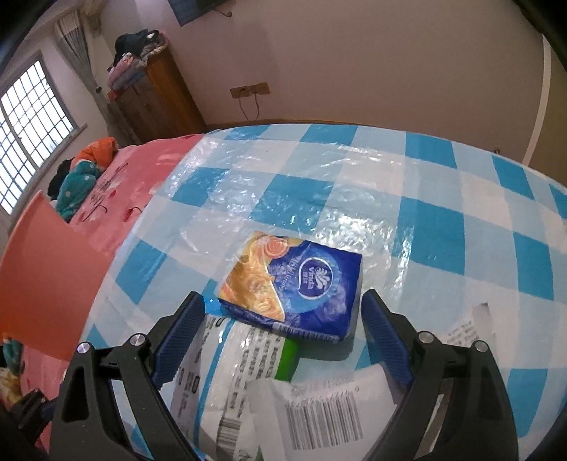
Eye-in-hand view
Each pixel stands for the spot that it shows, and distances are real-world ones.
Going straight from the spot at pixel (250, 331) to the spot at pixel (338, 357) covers 50 mm.
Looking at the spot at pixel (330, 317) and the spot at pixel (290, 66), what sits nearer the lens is the spot at pixel (330, 317).
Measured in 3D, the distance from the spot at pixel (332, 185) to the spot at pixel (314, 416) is 161 mm.
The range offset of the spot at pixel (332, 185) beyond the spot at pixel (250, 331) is 73 mm.
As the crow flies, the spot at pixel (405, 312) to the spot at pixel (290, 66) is 1378 mm.
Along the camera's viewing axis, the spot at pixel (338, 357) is 104 mm out.
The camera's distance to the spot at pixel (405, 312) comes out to 108 mm.
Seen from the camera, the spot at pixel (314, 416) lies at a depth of 68 mm.
